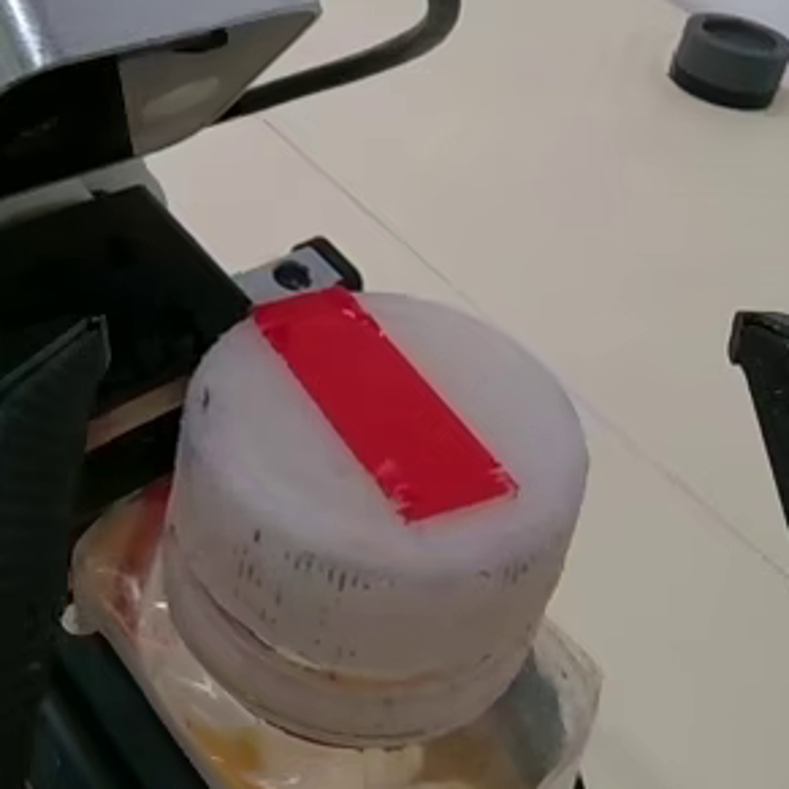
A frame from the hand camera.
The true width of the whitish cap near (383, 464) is 3.8 cm.
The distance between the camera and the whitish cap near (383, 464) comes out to 9.8 cm.
